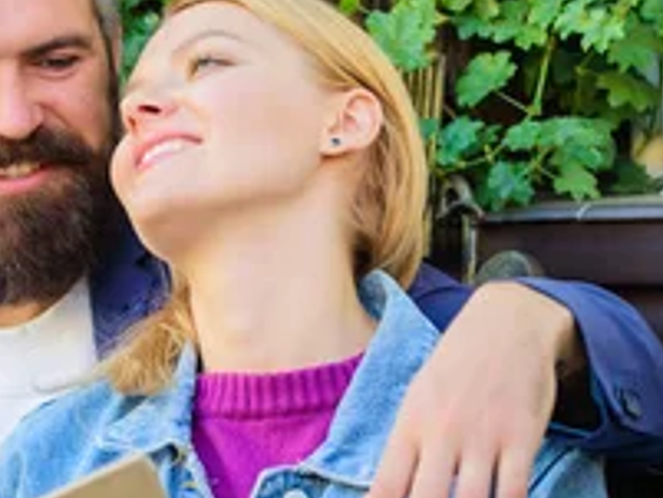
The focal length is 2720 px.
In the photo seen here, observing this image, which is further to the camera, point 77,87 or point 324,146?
point 77,87

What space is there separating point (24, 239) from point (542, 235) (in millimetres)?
590

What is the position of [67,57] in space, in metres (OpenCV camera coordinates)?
(-0.31, -0.22, 3.18)

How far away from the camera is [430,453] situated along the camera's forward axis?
237cm

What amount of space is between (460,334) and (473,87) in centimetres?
77

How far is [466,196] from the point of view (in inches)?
123

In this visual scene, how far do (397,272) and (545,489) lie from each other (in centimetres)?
37

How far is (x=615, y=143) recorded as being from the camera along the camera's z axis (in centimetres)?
332

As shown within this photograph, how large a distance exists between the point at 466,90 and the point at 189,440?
733mm

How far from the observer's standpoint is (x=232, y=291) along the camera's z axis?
8.71 ft

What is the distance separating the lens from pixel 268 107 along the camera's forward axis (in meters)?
2.66

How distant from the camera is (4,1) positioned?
124 inches

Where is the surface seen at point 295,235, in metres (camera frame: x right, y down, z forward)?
(-0.04, -0.01, 2.66)

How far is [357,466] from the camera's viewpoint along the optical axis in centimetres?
256

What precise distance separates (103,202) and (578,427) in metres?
0.79

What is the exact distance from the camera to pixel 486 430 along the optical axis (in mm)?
2395

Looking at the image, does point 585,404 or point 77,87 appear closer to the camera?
point 585,404

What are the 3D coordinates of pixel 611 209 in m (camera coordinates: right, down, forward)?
(0.31, -0.04, 3.06)

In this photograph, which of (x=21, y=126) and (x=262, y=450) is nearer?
(x=262, y=450)

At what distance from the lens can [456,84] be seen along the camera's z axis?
3246 millimetres

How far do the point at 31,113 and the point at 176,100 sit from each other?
549 mm
